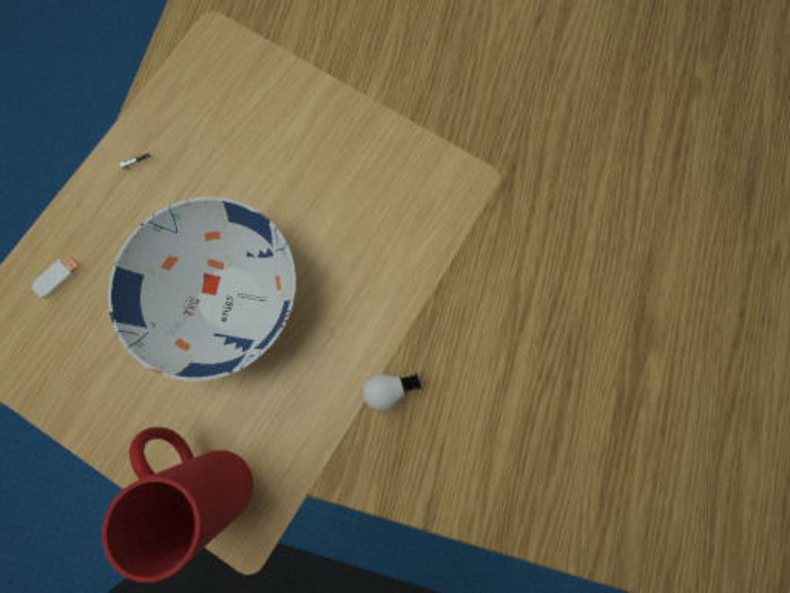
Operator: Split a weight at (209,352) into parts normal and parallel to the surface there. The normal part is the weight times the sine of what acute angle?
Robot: 40°.
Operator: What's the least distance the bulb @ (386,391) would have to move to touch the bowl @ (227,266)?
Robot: 3.6 inches.
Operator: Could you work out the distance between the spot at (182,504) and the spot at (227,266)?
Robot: 8.8 inches.
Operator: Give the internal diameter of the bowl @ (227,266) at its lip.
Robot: 6.1 inches.
